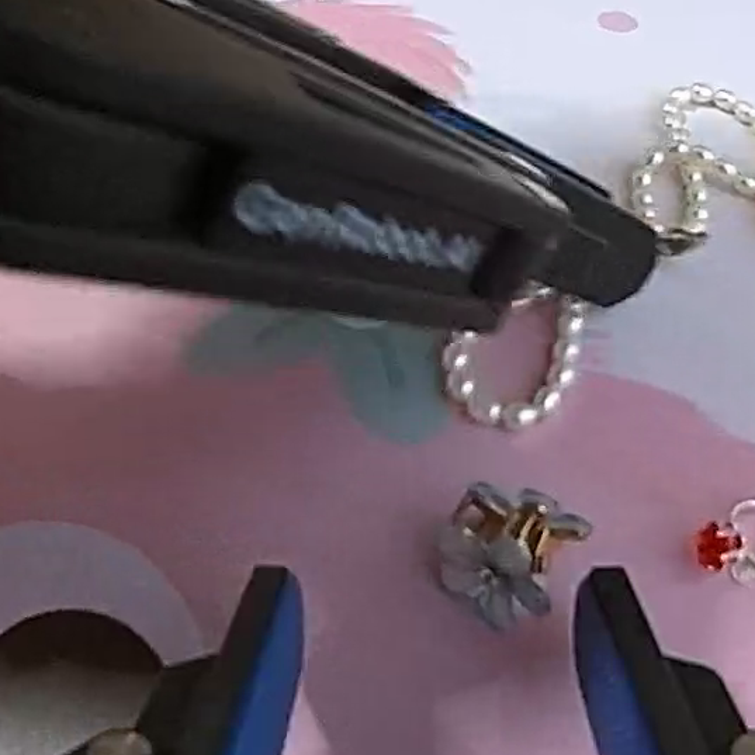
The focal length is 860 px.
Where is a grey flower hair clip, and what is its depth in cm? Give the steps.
Position in the image: (505, 546)
Edge pixels: (474, 611), (537, 493)
Size in the image = √((537 - 474)² + (611 - 493)²) = 134 px
Physical size ≈ 2.2 cm
Depth = focal length · physical size / size in the image = 860 · 2.2 / 134 = 14.1 cm
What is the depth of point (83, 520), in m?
0.145
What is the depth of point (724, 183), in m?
0.197
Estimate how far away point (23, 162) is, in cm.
5.7
